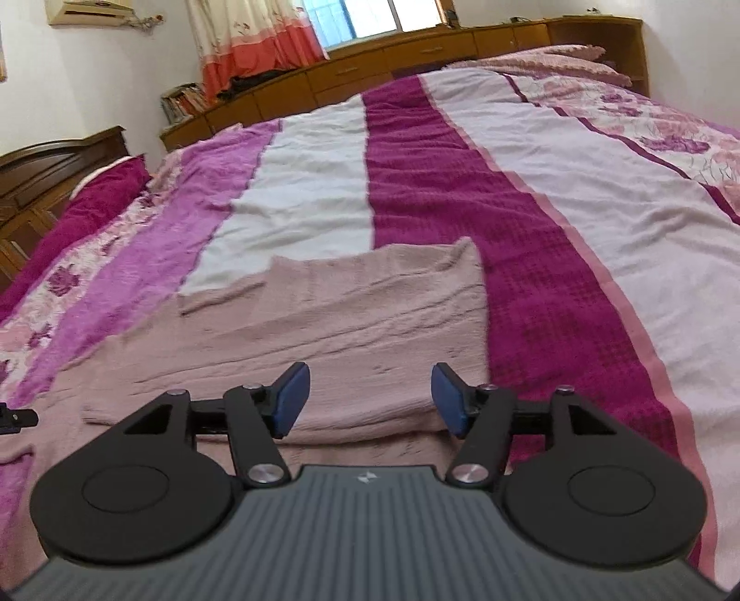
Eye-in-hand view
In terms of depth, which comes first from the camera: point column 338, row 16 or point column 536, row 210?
point column 536, row 210
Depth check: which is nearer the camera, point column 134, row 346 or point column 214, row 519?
point column 214, row 519
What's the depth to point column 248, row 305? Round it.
13 inches
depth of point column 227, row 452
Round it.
7 inches
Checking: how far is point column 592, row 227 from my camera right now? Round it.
10 inches
